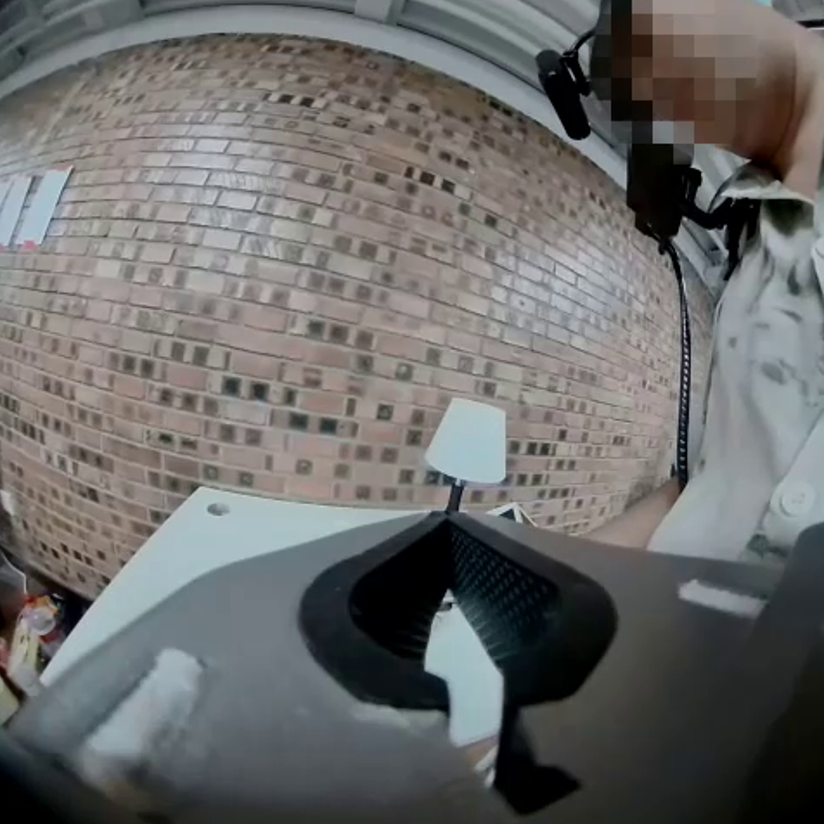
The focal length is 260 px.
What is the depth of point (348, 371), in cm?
64.5
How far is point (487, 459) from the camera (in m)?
0.603
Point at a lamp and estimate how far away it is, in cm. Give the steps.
Pixel: (469, 442)
Edges: (424, 456), (504, 453)
Apparent span = √((504 − 424)² + (456 − 453)²) = 80 px
Real span ≈ 19.6 cm
Depth = focal length × real span ÷ apparent span = 260 × 19.6 ÷ 80 = 63.7 cm
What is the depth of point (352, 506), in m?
0.673
